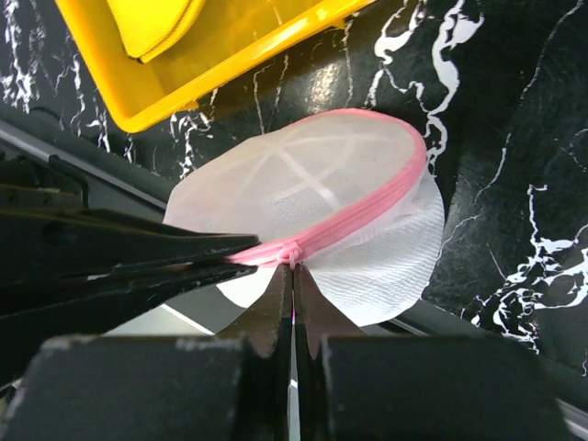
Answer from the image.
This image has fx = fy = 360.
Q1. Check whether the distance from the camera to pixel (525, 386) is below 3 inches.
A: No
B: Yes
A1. B

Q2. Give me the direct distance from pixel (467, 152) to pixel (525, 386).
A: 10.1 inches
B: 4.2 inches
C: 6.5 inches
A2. A

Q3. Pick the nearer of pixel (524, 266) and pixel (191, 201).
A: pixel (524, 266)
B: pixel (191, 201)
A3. B

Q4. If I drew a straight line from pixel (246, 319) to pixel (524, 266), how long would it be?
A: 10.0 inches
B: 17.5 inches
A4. A

